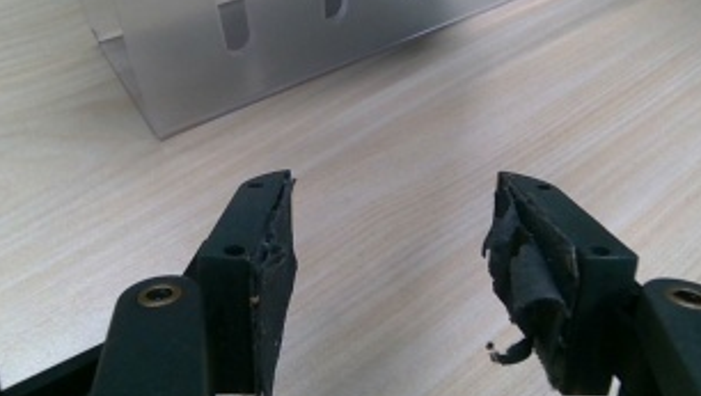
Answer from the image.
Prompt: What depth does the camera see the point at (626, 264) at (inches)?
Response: 2.8 in

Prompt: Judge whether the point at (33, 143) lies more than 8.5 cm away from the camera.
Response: yep

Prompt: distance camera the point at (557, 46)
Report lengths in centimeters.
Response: 23.8 cm

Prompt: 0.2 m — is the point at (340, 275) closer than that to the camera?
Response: yep

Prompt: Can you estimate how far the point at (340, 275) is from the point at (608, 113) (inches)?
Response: 5.6 in

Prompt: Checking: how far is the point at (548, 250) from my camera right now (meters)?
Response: 0.084 m

